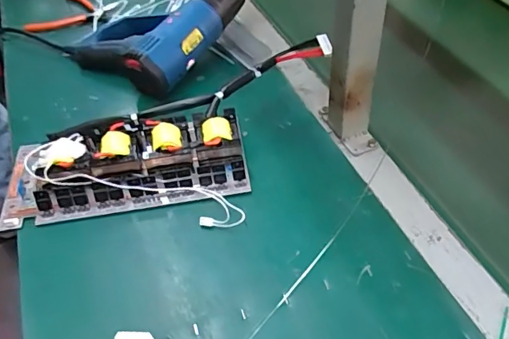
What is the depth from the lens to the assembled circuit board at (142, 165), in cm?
57.9
